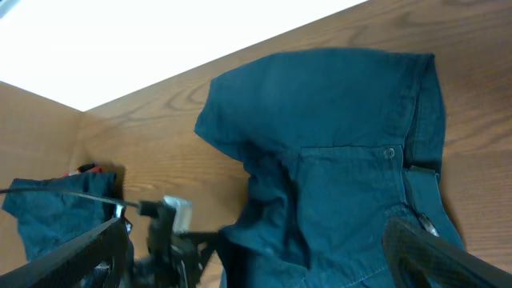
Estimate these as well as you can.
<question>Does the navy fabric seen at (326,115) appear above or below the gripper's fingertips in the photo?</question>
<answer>above</answer>
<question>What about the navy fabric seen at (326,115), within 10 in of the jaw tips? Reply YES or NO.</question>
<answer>NO</answer>
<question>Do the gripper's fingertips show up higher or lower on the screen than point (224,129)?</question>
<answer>lower</answer>
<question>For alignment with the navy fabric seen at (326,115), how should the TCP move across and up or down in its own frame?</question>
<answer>5.5 in to the right, then 3.6 in down</answer>
